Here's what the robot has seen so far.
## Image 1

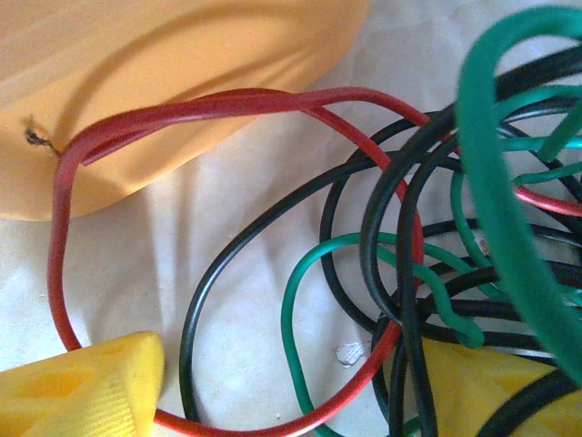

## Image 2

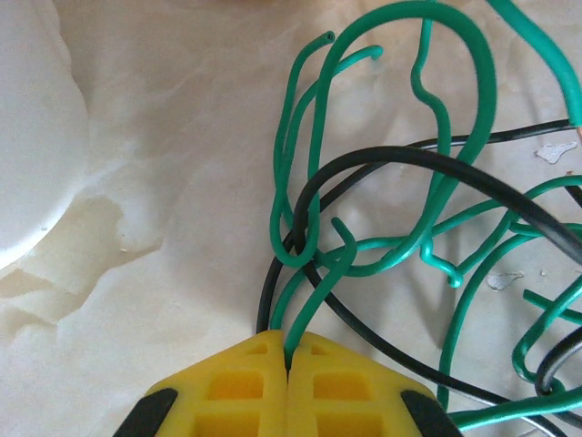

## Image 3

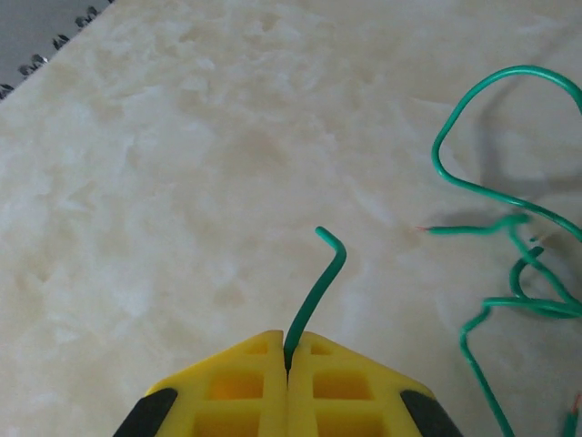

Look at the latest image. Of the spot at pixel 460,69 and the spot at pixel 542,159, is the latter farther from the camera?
No.

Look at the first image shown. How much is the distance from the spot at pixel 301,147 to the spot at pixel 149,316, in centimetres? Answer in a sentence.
My estimate is 6.6 cm.

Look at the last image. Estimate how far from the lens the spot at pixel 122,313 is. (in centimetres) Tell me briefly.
Around 15.8 cm.

